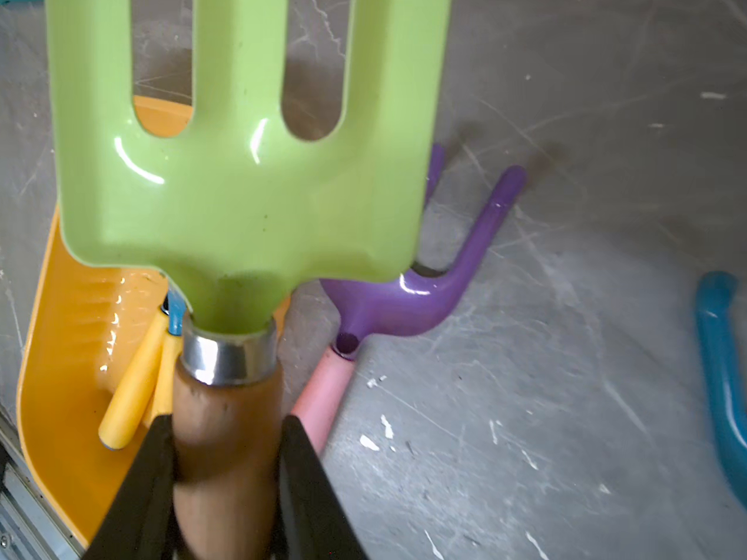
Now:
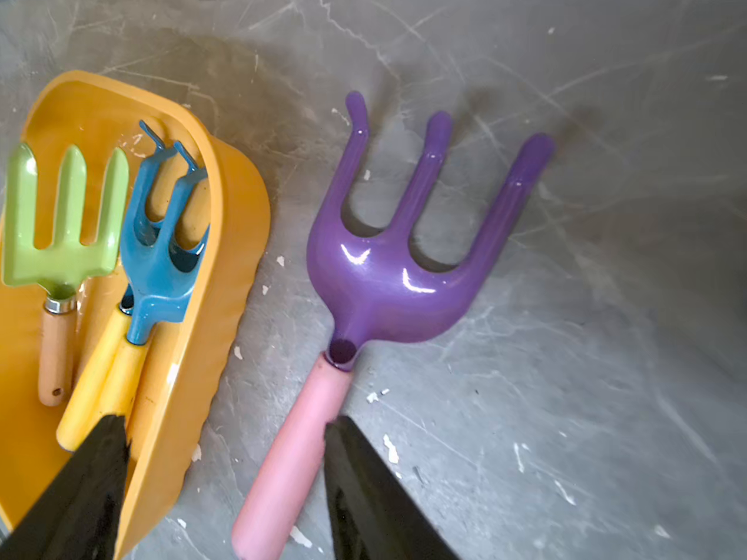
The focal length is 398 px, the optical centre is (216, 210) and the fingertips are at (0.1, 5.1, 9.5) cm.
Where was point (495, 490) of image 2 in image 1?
[473, 459]
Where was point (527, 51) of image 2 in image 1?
[507, 93]
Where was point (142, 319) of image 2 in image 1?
[177, 318]
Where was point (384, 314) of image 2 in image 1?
[384, 312]
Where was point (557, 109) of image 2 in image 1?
[531, 143]
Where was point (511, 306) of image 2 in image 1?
[490, 307]
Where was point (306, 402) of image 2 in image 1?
[316, 387]
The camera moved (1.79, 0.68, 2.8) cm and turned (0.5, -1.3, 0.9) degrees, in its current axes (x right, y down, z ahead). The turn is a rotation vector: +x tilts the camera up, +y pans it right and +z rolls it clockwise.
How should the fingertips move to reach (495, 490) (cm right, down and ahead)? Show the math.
In image 1: (473, 459)
Lens distortion: small
Corrected for the turn = (473, 459) rotated by (-0.5, 1.3, -0.9) degrees = (491, 463)
Shift in y = 463 − 490 = -27 px
Pixels from centre = 463 − 210 = 253 px
Depth = (focal length × move down − pixels from centre × move ahead) ÷ shift = (398 × 0.68 − 253 × 2.8) ÷ (-27) = (270.64 − 708.4) ÷ (-27) = -437.76 ÷ (-27) = 16.2 cm
Right of the camera ≈ 11.3 cm
Down from the camera ≈ 10.7 cm
Offset = (right, down, depth) − fingertips = (11.3, 10.7, 16.2) − (0.1, 5.1, 9.5) = (11.2, 5.6, 6.7) cm
Would the fingertips close on that exact spot? no
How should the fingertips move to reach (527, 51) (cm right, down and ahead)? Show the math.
In image 1: (507, 93)
Lens distortion: small
Corrected for the turn = (507, 93) rotated by (-0.5, 1.3, -0.9) degrees = (518, 90)
Shift in y = 90 − 51 = 39 px
Pixels from centre = 90 − 210 = -120 px
Depth = (focal length × move down − pixels from centre × move ahead) ÷ shift = (398 × 0.68 − (-120) × 2.8) ÷ 39 = (270.64 − (-336)) ÷ 39 = 606.64 ÷ 39 = 15.6 cm
Right of the camera ≈ 12.2 cm
Down from the camera ≈ -5.9 cm
Offset = (right, down, depth) − fingertips = (12.2, -5.9, 15.6) − (0.1, 5.1, 9.5) = (12.1, -11.0, 6.1) cm
Would the fingertips close on that exact spot? no
